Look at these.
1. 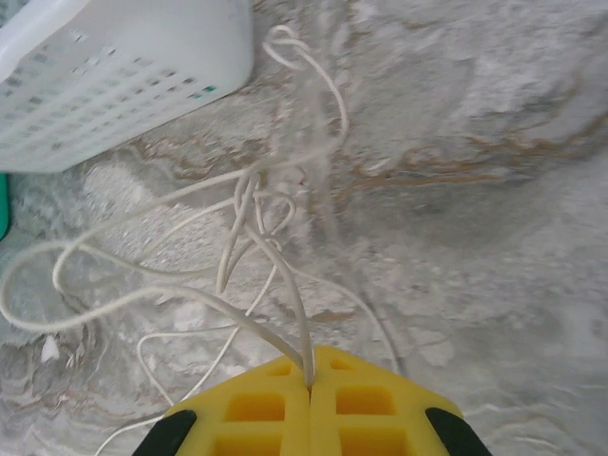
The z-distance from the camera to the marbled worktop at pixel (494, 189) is 0.14 m.
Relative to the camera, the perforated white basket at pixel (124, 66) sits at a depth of 0.15 m.
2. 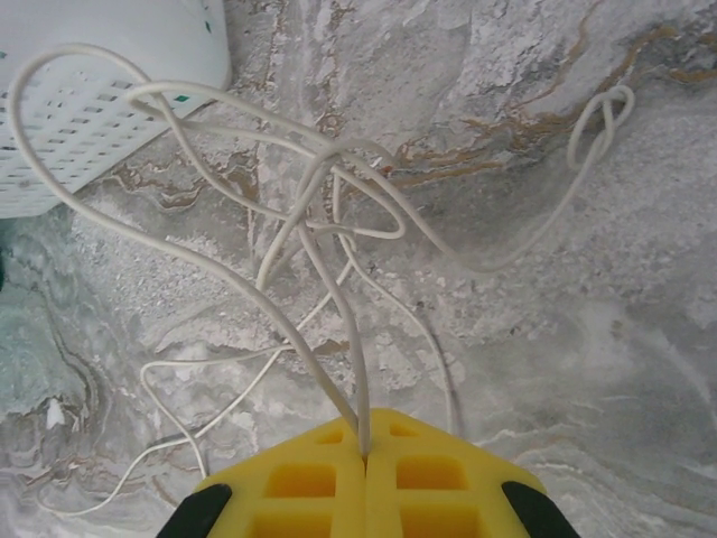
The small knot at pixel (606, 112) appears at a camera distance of 0.12 m.
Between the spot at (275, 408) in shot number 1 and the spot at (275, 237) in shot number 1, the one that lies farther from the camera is the spot at (275, 237) in shot number 1.
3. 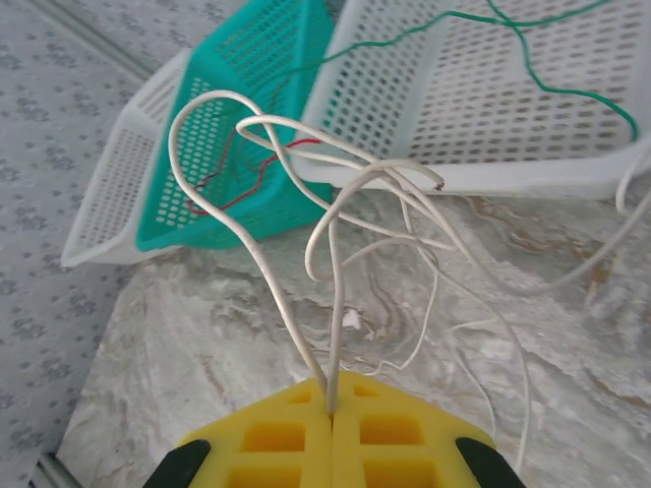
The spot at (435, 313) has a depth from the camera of 0.32 m.
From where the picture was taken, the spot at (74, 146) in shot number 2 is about 0.20 m away.
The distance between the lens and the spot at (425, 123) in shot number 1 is 0.15 m.
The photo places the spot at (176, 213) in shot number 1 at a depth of 0.22 m.
